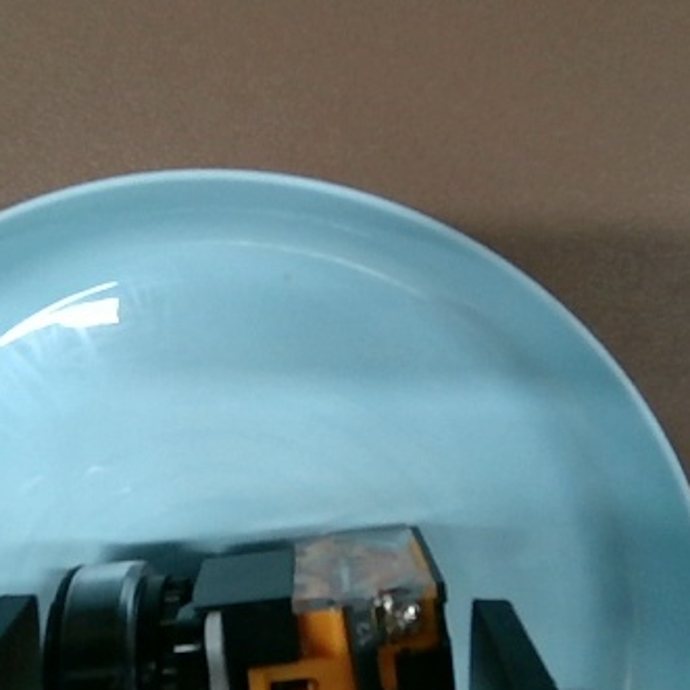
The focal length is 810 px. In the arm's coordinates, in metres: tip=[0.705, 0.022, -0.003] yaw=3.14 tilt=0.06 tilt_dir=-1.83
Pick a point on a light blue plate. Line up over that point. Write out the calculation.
Light blue plate: at (203, 357)
Spot straight below the gripper: (254, 650)
Gap right in the image ≈ -0.008 m
Gap up in the image ≈ 0.060 m
Image right, in the arm's axes = (cos(yaw), sin(yaw)) = (cos(3.14), sin(3.14)) = (-1.000, 0.002)
Image up, in the arm's axes = (-sin(yaw), cos(yaw)) = (-0.002, -1.000)
Move = gap right × image right + gap up × image up = -0.008 × (-1.000, 0.002) + 0.060 × (-0.002, -1.000) = (0.008, -0.060) m
Goal = tip + move = (0.705, 0.022) + (0.008, -0.060) = (0.713, -0.038) m
Length of the move = √(0.008² + (-0.060)²) = 0.061 m
Lined up already (within 0.02 m)? 0.061 ≥ 0.02, so no
